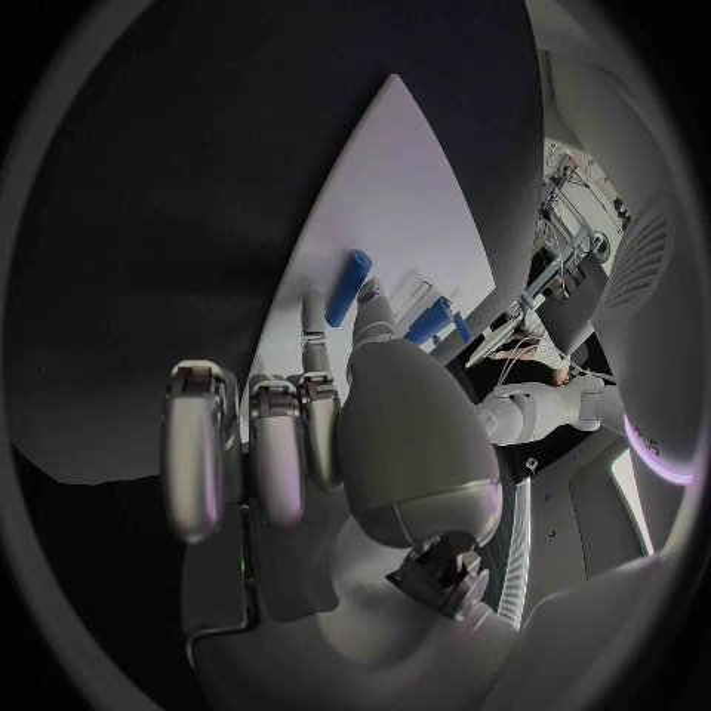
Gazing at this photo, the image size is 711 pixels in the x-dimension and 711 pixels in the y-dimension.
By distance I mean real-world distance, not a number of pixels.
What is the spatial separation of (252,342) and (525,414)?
513 millimetres

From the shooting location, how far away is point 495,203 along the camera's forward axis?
5.88 inches

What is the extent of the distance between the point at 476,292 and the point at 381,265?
0.242 meters

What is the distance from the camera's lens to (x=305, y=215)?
96 mm

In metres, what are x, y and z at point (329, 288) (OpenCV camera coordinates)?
(-0.015, -0.038, 0.138)

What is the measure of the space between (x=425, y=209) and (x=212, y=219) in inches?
5.24

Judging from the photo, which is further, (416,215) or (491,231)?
(491,231)

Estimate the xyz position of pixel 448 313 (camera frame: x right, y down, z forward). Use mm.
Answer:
(104, -35, 195)

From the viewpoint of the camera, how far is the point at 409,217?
0.121 meters

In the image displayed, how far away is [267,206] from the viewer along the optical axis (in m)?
0.083

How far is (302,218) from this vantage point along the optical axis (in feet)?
0.317

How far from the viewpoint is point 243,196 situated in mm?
74

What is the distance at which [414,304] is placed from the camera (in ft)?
0.626

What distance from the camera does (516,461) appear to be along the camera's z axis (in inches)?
83.15

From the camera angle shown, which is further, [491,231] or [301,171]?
[491,231]

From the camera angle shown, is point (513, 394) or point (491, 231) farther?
point (513, 394)

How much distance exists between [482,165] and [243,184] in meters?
0.168

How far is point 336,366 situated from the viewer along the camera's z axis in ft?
0.777

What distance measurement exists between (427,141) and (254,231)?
0.342 feet

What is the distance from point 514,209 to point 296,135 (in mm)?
256

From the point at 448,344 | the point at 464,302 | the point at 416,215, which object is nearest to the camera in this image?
the point at 416,215

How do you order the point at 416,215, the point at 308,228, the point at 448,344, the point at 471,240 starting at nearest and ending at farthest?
1. the point at 308,228
2. the point at 416,215
3. the point at 471,240
4. the point at 448,344

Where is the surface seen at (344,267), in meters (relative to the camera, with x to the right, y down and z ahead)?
(-0.004, -0.047, 0.130)
